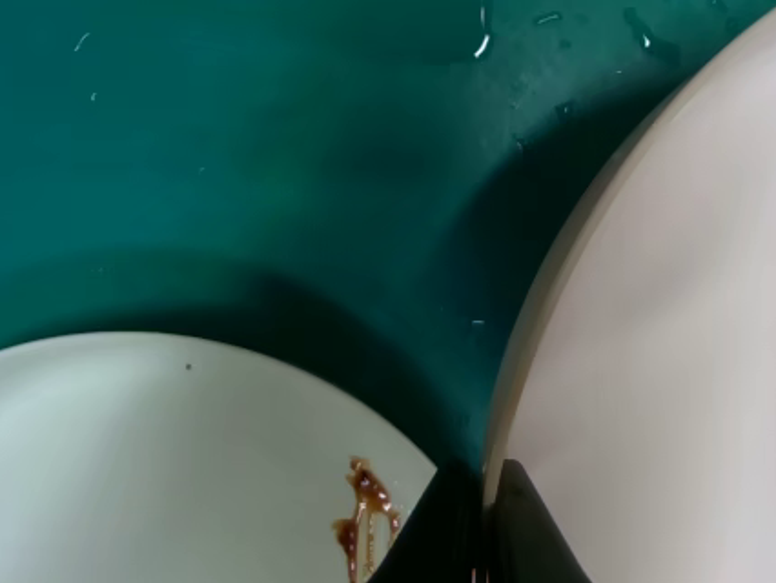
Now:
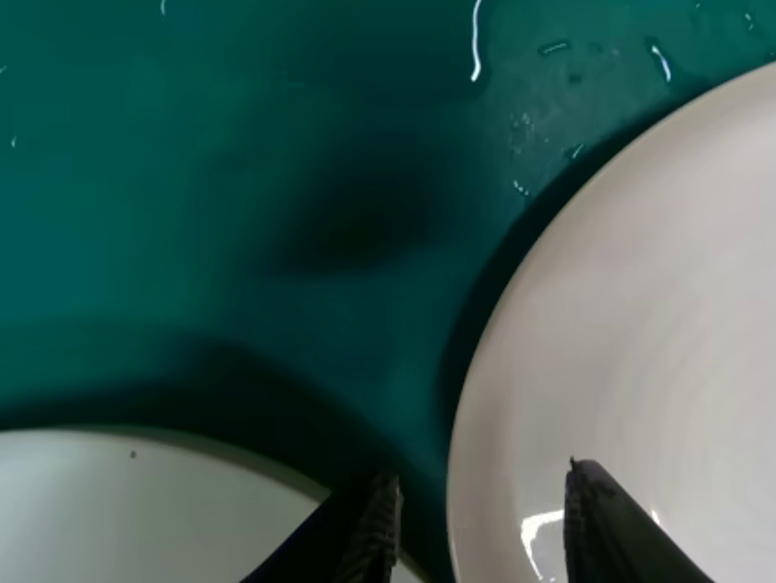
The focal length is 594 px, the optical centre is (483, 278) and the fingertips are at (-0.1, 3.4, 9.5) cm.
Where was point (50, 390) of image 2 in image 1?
[121, 307]
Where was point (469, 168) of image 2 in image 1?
[475, 120]
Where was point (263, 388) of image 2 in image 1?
[297, 310]
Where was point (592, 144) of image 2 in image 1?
[581, 100]
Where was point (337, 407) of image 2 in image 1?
[358, 323]
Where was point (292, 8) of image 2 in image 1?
out of view
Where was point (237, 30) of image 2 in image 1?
[284, 3]
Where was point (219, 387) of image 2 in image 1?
[261, 308]
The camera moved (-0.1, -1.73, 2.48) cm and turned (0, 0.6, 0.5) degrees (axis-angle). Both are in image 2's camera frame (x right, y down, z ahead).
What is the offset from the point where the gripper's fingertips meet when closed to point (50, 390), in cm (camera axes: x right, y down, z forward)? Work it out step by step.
Same point in image 1: (121, 307)
Lens distortion: small
Corrected for the turn = (121, 307) rotated by (0, -0.6, -0.5) degrees = (113, 310)
Disparity in y = 310 - 390 = -80 px
Pixels from centre = 310 - 278 = 32 px
Depth = (focal length × move down - pixels from centre × move ahead) / disparity = (594 × (-1.73) - 32 × 2.48) / (-80) = (-1027.62 - 79.36) / (-80) = -1106.98 / (-80) = 13.8 cm
Right of the camera ≈ -10.2 cm
Down from the camera ≈ 2.7 cm
From the fingertips = (right, down, depth) - fingertips = (-10.2, 2.7, 13.8) - (-0.1, 3.4, 9.5) = (-10.1, -0.7, 4.3) cm
Would the fingertips close on that exact spot? no
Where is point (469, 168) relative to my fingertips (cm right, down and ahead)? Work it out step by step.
Same point in image 1: (475, 120)
Lens distortion: small
Corrected for the turn = (475, 120) rotated by (0, -0.6, -0.5) degrees = (467, 120)
Disparity in y = 120 - 168 = -48 px
Pixels from centre = 120 - 278 = -158 px
Depth = (focal length × move down - pixels from centre × move ahead) / disparity = (594 × (-1.73) - (-158) × 2.48) / (-48) = (-1027.62 - (-391.84)) / (-48) = -635.78 / (-48) = 13.2 cm
Right of the camera = (x - centre x) × depth / focal length = (469 - 483) × 13.2 / 594 = -0.3 cm
Down from the camera = (y - centre y) × depth / focal length = (168 - 278) × 13.2 / 594 = -2.4 cm
From the fingertips = (right, down, depth) - fingertips = (-0.3, -2.4, 13.2) - (-0.1, 3.4, 9.5) = (-0.2, -5.8, 3.7) cm
Would the fingertips close on that exact spot? no
